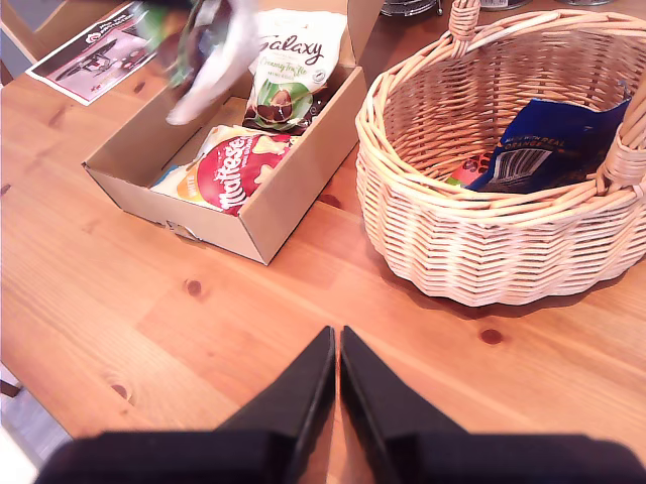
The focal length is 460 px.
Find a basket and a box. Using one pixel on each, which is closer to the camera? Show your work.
Basket: pixel (476, 249), depth ≈ 26.0 cm
Box: pixel (131, 161), depth ≈ 47.3 cm
Compare the depths: 26.0 < 47.3
Answer: basket
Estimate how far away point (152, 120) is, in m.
0.480
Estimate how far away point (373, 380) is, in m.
0.096
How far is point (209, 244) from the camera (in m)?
0.429
